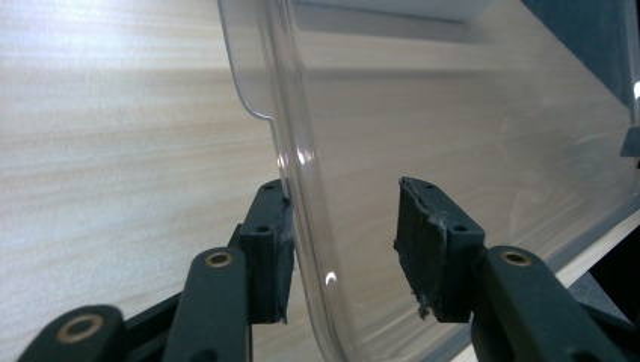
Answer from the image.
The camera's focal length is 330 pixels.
Which one is closer to the lens, the point at (209,42) or the point at (94,89), in this image?
point at (94,89)
Camera-to-point at (26,94) range in centimetres? Number only.
12.9
Tell me the distance between the camera and the point at (566,134). (in centimetres) Number only.
33.2
camera to the point at (551,207) distance pls
(in centimetres) Number only.
25.3
Verify: the point at (400,309) has smaller depth from the camera than the point at (477,195). Yes or no?
Yes
Judging from the image, how far is the point at (94,89) from the point at (400,309) in centimetres? Number only.
16.9
How far apart, point to point, are the point at (551,207) and the point at (477,195) in centimetres? Number only.
8.1
